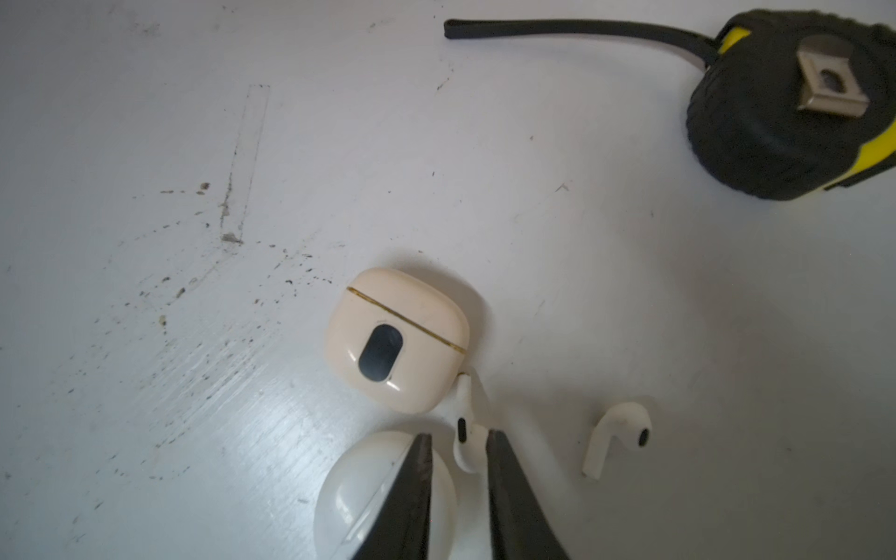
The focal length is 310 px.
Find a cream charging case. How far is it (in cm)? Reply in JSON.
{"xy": [399, 331], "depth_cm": 11.7}
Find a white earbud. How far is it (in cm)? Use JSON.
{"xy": [623, 423], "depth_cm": 12.0}
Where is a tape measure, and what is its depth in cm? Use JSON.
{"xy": [791, 111], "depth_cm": 11.8}
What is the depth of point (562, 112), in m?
0.159
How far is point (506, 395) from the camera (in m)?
0.130
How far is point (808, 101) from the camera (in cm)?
11.6
